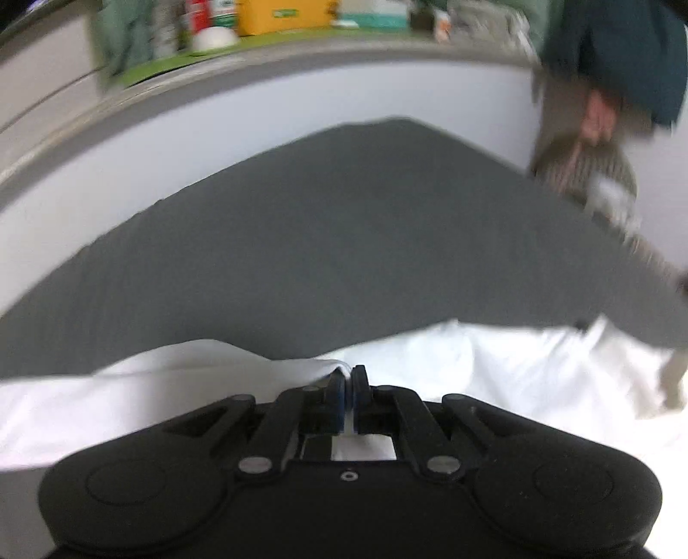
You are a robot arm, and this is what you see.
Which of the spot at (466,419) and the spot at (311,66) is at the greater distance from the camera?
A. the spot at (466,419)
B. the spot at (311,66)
B. the spot at (311,66)
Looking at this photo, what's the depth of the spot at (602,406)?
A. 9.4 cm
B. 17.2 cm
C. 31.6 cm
B. 17.2 cm
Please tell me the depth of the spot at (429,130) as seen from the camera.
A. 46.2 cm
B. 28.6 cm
A. 46.2 cm
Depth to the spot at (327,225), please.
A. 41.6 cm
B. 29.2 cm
B. 29.2 cm
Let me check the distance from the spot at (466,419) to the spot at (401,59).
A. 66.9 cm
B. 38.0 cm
A. 66.9 cm
